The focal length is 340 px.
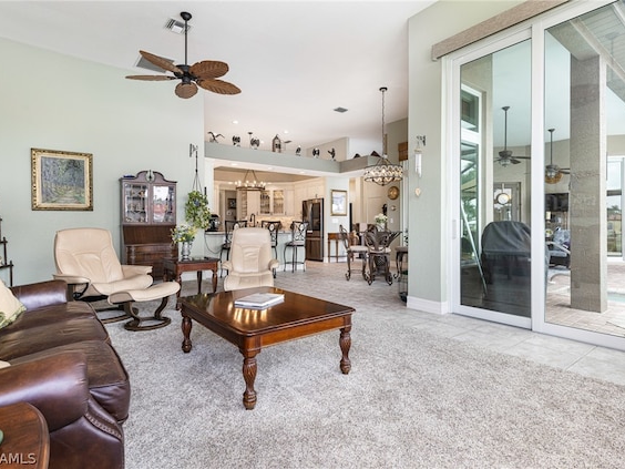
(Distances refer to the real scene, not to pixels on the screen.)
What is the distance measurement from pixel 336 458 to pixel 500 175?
331 centimetres

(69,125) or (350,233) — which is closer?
(69,125)

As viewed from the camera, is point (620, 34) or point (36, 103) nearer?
point (620, 34)

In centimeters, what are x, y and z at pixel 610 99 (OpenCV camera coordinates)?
(263, -119, 299)

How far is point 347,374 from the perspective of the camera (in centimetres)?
239

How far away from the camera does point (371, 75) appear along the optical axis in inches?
233

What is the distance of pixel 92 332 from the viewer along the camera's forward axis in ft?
6.65

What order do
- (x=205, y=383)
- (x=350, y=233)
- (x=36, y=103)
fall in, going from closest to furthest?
(x=205, y=383), (x=36, y=103), (x=350, y=233)

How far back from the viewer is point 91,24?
4.37m

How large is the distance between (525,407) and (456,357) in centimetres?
75

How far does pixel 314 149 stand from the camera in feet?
34.5

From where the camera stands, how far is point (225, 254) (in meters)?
7.27

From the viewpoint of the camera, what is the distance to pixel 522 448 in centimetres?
159

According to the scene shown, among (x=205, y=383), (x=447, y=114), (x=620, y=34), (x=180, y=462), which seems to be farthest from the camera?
(x=447, y=114)

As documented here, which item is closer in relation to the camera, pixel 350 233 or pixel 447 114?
pixel 447 114

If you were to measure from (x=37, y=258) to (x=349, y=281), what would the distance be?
503 cm

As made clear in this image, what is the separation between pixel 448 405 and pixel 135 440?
1.68 metres

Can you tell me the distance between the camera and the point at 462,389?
2.16m

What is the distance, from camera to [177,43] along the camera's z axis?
4876 millimetres

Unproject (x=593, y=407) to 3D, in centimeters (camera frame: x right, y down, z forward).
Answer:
(161, 99, 194)

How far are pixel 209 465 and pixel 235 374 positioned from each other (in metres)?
0.91

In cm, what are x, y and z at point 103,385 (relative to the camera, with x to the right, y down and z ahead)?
(-84, 60, 136)

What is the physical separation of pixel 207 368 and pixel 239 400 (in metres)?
0.57
